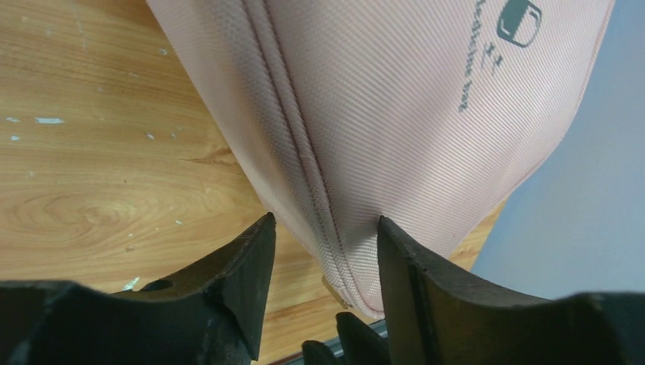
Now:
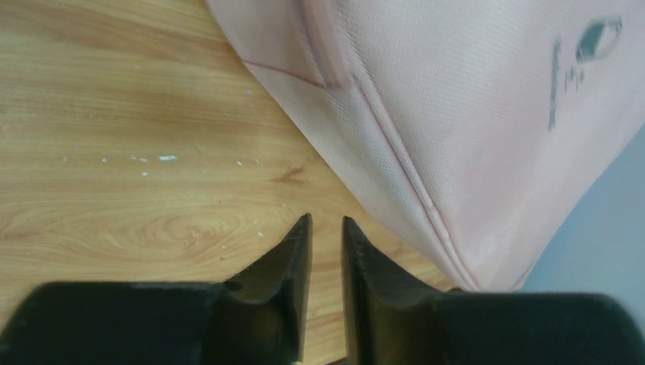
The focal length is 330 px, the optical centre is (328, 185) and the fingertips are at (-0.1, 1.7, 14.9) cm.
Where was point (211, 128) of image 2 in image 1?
[111, 89]
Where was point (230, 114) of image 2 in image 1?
[138, 75]
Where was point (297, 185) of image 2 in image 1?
[223, 168]
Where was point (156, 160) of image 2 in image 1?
[32, 122]
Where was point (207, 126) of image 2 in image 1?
[106, 86]
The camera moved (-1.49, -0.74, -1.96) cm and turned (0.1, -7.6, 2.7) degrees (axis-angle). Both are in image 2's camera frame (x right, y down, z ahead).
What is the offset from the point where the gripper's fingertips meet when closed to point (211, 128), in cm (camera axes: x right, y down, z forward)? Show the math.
Same point in image 1: (111, 89)
Lens distortion: small
Corrected for the turn = (111, 89) rotated by (-0.1, 7.6, -2.7) degrees = (165, 105)
Disparity in x = 165 - 211 = -46 px
Pixels from centre = 165 - 328 = -163 px
Depth = (focal length * move right - pixels from centre * move ahead) / disparity = (330 * (-1.49) - (-163) * (-1.96)) / (-46) = (-491.7 - 319.48) / (-46) = -811.18 / (-46) = 17.6 cm
Right of the camera = (x - centre x) * depth / focal length = (211 - 328) * 17.6 / 330 = -6.2 cm
Down from the camera = (y - centre y) * depth / focal length = (128 - 185) * 17.6 / 330 = -3.0 cm
Offset = (right, down, depth) - fingertips = (-6.2, -3.0, 17.6) - (-0.1, 1.7, 14.9) = (-6.1, -4.7, 2.7) cm
Would closing now pinch that exact spot? no
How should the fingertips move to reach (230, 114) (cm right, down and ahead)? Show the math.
Same point in image 1: (138, 75)
Lens distortion: small
Corrected for the turn = (138, 75) rotated by (-0.1, 7.6, -2.7) degrees = (188, 90)
Disparity in x = 188 - 230 = -42 px
Pixels from centre = 188 - 328 = -140 px
Depth = (focal length * move right - pixels from centre * move ahead) / disparity = (330 * (-1.49) - (-140) * (-1.96)) / (-42) = (-491.7 - 274.4) / (-42) = -766.1 / (-42) = 18.2 cm
Right of the camera = (x - centre x) * depth / focal length = (230 - 328) * 18.2 / 330 = -5.4 cm
Down from the camera = (y - centre y) * depth / focal length = (114 - 185) * 18.2 / 330 = -3.9 cm
Offset = (right, down, depth) - fingertips = (-5.4, -3.9, 18.2) - (-0.1, 1.7, 14.9) = (-5.3, -5.6, 3.3) cm
Would closing now pinch that exact spot? no
